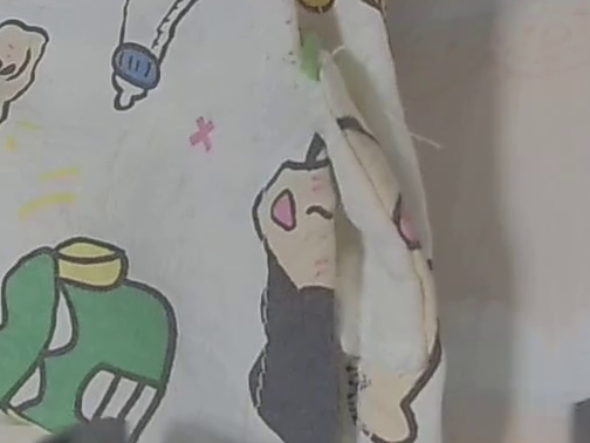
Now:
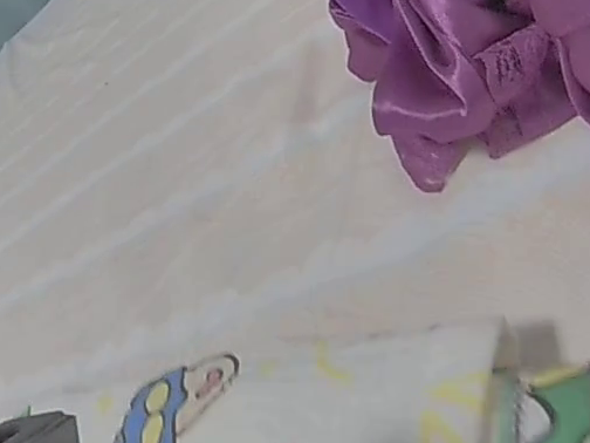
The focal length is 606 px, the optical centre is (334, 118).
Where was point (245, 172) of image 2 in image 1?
out of view
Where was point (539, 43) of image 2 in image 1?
out of view
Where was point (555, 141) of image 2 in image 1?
out of view
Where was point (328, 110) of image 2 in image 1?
out of view
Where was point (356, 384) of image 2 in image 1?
out of view
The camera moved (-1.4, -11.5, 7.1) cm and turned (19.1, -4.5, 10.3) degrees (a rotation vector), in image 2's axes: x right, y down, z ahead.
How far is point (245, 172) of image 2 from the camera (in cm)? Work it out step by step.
Match in image 1: out of view, so can't triangulate
Estimated depth ~ 28.4 cm
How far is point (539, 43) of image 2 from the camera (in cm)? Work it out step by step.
Match in image 1: out of view, so can't triangulate
Estimated depth ~ 16.9 cm
